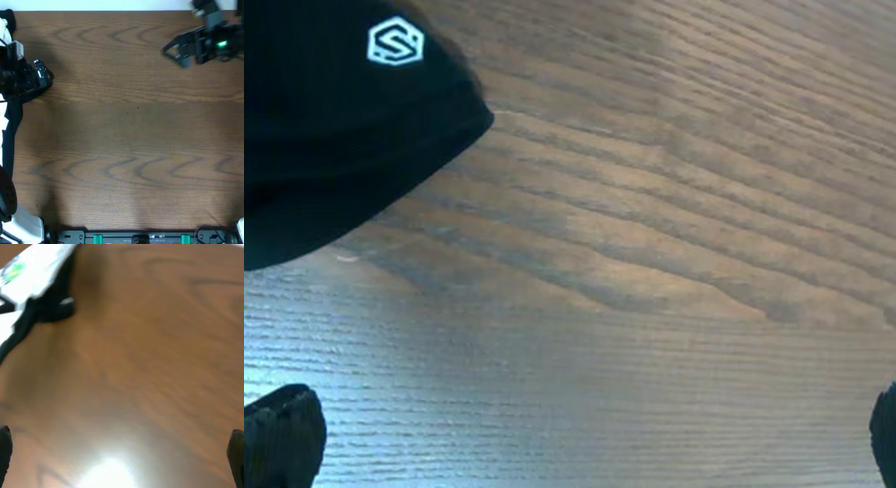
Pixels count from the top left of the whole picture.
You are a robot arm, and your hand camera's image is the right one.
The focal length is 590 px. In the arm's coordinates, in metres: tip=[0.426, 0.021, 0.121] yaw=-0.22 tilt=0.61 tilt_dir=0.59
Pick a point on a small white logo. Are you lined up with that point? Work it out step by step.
Small white logo: pixel (396, 42)
Spot straight below the gripper: (443, 289)
Gap right in the picture ≈ -0.018 m
Gap up in the picture ≈ 0.084 m
Picture right, in the arm's axes = (cos(yaw), sin(yaw)) = (cos(-0.22), sin(-0.22)) = (0.976, -0.218)
Picture up, in the arm's axes = (-sin(yaw), cos(yaw)) = (0.218, 0.976)
Move = gap right * picture right + gap up * picture up = -0.018 * (0.976, -0.218) + 0.084 * (0.218, 0.976) = (0.001, 0.086) m
New position = tip + move = (0.426, 0.021) + (0.001, 0.086) = (0.427, 0.107) m
Distance to move = sqrt(0.001^2 + 0.086^2) = 0.086 m
Lined up (within 0.02 m)? 0.086 >= 0.02, so no
